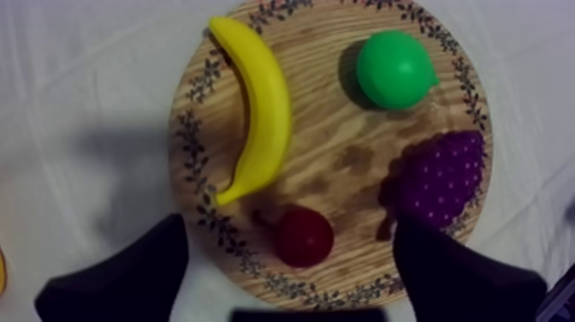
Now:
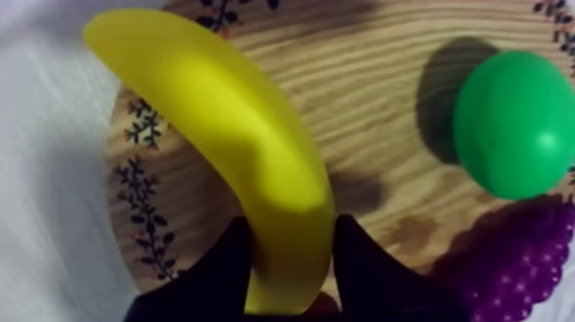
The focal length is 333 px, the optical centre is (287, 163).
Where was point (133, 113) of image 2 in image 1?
[191, 84]
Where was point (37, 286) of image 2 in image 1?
[94, 227]
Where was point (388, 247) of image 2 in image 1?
[342, 169]
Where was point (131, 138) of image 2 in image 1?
[188, 98]
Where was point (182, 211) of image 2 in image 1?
[214, 141]
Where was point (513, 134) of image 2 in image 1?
[380, 62]
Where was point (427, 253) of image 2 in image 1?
[373, 175]
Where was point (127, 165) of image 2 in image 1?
[184, 113]
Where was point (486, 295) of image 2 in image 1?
[417, 183]
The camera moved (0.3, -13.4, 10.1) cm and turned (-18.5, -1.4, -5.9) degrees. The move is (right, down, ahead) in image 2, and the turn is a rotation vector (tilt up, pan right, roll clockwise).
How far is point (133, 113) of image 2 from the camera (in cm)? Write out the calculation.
In image 1: (191, 84)
Lens distortion: too large to triangulate
Depth by eye ~ 13.1 cm
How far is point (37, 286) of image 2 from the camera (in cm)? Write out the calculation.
In image 1: (94, 227)
Lens distortion: too large to triangulate
Depth by eye ~ 17.3 cm
